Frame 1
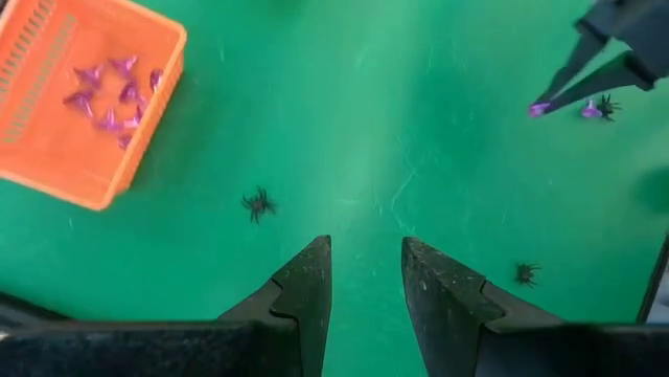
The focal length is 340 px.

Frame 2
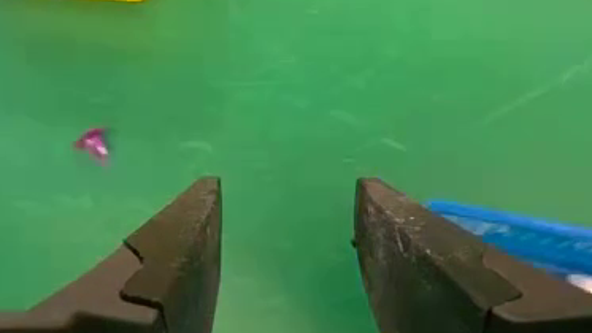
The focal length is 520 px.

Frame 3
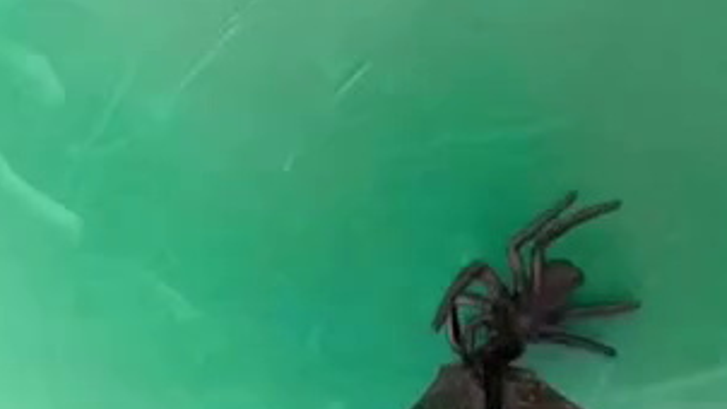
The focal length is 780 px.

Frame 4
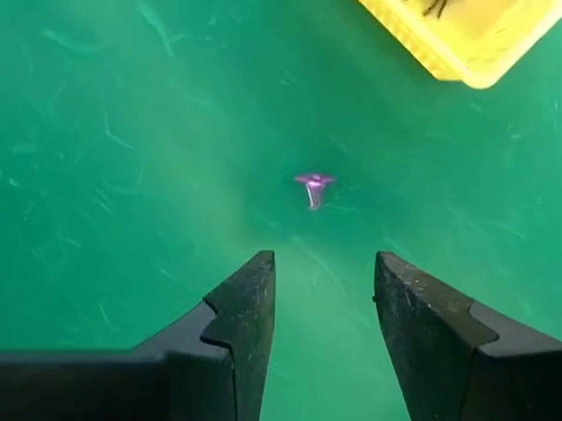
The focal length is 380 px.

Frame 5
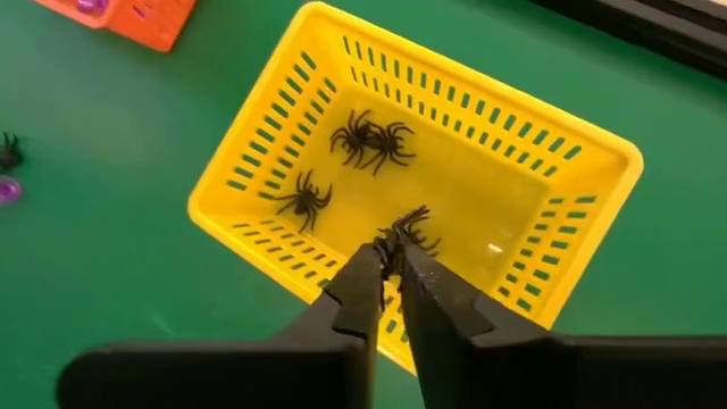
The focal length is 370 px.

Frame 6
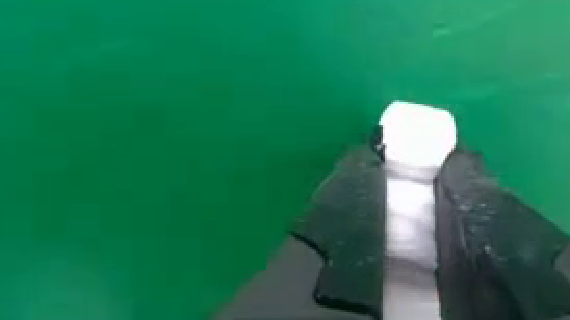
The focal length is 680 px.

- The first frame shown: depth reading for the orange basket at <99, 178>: 29 cm
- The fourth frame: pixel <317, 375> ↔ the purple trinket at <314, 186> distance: 12 cm
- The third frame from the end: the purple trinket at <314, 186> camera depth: 23 cm
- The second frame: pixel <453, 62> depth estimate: 28 cm
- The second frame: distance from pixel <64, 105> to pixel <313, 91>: 16 cm
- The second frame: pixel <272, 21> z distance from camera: 30 cm
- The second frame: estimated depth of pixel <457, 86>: 28 cm
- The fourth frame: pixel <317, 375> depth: 24 cm
